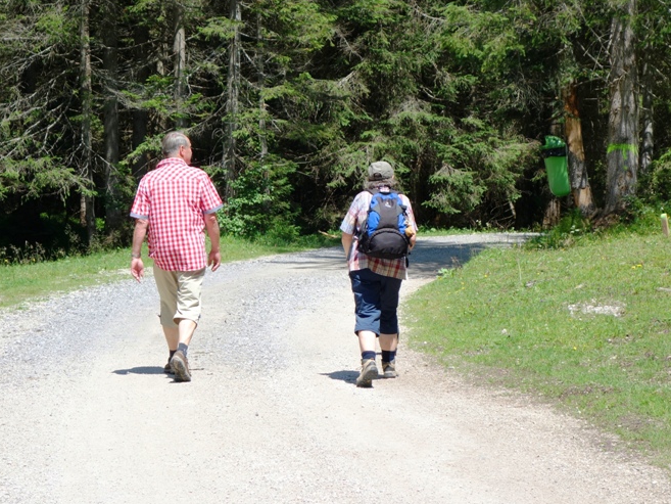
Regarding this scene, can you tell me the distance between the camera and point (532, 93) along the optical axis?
24057 millimetres

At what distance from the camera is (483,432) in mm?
6974

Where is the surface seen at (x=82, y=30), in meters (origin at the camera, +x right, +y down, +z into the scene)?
(-6.61, -5.79, 24.81)

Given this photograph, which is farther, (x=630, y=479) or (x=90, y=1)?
(x=90, y=1)

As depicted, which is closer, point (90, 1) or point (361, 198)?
point (361, 198)

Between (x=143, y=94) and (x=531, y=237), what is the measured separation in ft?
33.8

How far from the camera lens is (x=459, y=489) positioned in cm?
575

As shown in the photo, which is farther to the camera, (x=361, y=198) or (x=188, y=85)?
(x=188, y=85)

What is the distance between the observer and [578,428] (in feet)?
23.2

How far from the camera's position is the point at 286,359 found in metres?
9.48

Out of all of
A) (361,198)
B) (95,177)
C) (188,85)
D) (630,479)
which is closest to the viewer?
(630,479)

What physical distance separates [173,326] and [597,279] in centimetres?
646

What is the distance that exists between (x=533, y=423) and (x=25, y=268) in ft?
43.2

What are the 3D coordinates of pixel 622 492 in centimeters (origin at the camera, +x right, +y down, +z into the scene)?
(167, 139, 573)

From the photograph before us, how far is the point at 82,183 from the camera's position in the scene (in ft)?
81.1

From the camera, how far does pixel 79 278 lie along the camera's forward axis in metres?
16.2

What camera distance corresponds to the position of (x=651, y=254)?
1393cm

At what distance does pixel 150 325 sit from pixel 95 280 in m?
4.85

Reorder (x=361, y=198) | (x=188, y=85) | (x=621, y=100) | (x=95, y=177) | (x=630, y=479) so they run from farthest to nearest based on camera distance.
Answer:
(x=95, y=177)
(x=188, y=85)
(x=621, y=100)
(x=361, y=198)
(x=630, y=479)

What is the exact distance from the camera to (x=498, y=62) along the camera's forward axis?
18.2 metres

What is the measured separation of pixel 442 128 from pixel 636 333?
1773 cm

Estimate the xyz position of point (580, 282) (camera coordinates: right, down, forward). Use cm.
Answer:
(319, 40, 1270)

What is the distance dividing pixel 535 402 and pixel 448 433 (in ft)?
4.12
